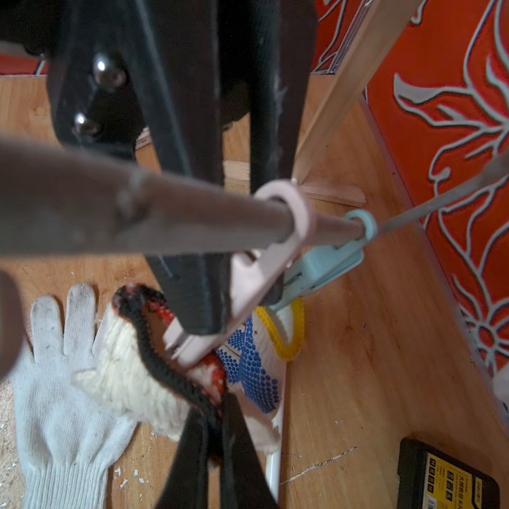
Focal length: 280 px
If you slide a sheet of paper down over the printed photo from its top edge, which of the off-white glove at (132, 378) or the teal clip at (323, 265) gets hidden first?
The teal clip.
Does moving the off-white glove at (132, 378) rightward, as the camera sees it, eat into the gap between it and the teal clip at (323, 265)?
Yes.
Sorting detections by x descending, would the off-white glove at (132, 378) come after or before an object sitting exactly at the image centre?
After.
